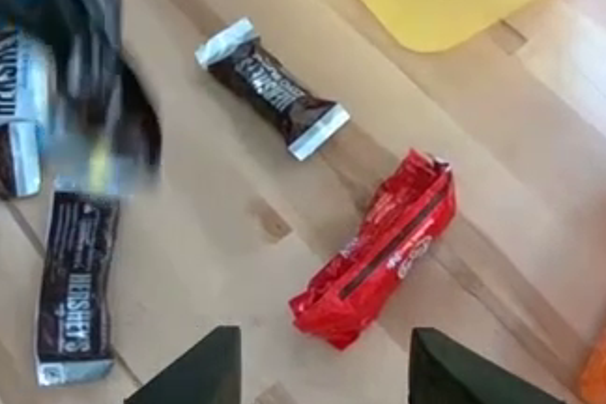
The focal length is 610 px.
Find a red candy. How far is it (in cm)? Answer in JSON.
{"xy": [376, 272], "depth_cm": 22.2}
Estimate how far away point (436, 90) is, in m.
0.27
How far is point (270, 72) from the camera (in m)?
0.27
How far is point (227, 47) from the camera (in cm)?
27.6
